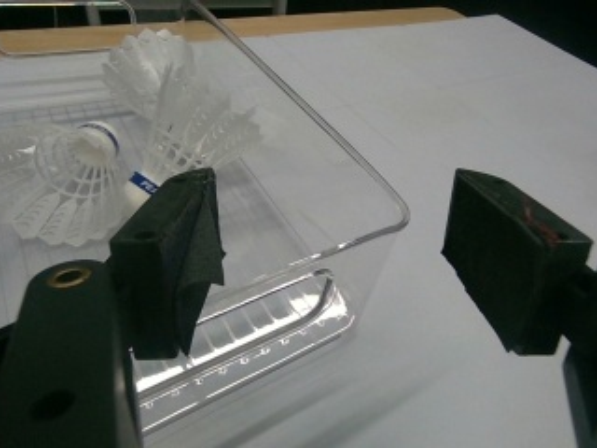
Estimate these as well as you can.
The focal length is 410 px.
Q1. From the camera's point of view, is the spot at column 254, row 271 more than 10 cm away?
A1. yes

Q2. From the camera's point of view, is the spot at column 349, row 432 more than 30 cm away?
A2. no

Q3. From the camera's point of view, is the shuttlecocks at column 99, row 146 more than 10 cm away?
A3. yes

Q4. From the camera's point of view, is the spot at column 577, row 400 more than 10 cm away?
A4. no

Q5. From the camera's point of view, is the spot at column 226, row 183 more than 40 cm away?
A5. no

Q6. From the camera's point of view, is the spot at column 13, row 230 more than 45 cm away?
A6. no

